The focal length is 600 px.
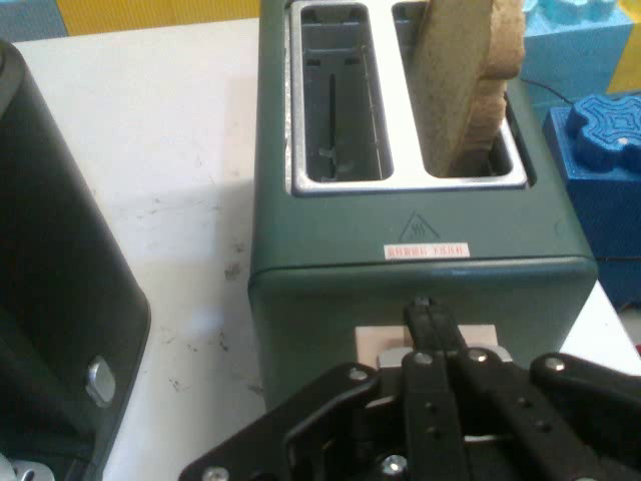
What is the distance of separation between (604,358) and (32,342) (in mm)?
314

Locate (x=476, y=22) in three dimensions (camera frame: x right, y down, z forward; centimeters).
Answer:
(6.5, -9.1, 25.4)

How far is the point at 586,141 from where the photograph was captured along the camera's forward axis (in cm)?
85.4

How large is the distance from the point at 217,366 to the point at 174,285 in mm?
70

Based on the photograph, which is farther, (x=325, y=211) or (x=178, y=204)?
(x=178, y=204)

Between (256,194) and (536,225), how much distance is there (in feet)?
0.353

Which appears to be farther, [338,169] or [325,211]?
[338,169]

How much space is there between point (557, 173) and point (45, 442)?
0.901 ft

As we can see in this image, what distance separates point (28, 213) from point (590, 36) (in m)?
1.122

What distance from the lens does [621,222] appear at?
2.992ft

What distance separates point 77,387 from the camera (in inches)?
11.50

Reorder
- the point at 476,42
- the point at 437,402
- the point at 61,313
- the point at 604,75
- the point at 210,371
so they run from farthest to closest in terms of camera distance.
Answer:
the point at 604,75 > the point at 210,371 > the point at 61,313 > the point at 476,42 > the point at 437,402

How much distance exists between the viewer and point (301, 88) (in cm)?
28.0

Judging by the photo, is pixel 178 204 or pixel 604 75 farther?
pixel 604 75

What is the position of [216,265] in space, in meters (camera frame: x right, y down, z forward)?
(-0.071, 0.017, 0.412)

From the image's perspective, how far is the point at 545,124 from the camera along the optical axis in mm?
963

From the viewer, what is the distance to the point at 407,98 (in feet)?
0.902

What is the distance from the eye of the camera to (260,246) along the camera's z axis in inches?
8.76

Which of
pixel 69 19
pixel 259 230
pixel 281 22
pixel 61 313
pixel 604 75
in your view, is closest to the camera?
pixel 259 230

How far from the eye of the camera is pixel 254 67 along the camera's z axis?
564 millimetres

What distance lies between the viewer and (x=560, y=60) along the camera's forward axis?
1145 mm

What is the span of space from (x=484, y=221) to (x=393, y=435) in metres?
0.111

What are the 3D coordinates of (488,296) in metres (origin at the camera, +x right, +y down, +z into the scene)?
(0.061, 0.021, 0.222)
